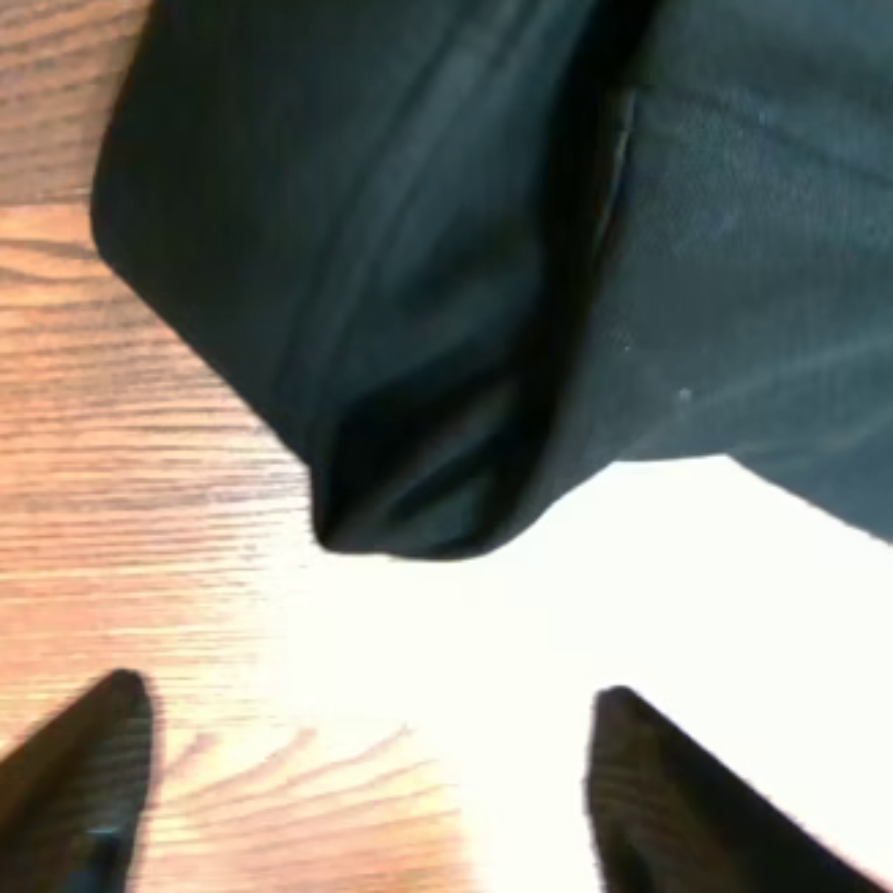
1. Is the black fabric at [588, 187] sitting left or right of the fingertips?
right
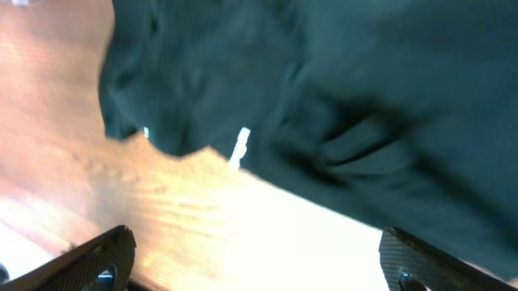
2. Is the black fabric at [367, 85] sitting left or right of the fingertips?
right
